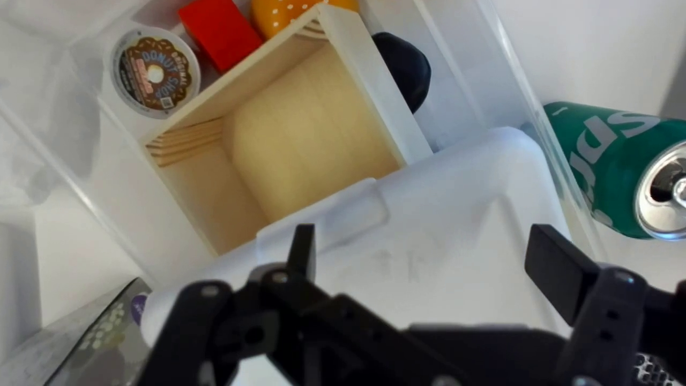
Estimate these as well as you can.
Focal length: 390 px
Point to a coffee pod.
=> (x=156, y=72)
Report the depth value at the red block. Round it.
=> 22 cm.
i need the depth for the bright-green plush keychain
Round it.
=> Not found.
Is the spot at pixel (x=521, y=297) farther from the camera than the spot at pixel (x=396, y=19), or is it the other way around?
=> The spot at pixel (x=396, y=19).
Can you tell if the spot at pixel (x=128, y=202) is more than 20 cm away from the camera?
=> Yes.
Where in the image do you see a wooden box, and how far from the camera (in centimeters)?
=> (x=317, y=134), 26 cm
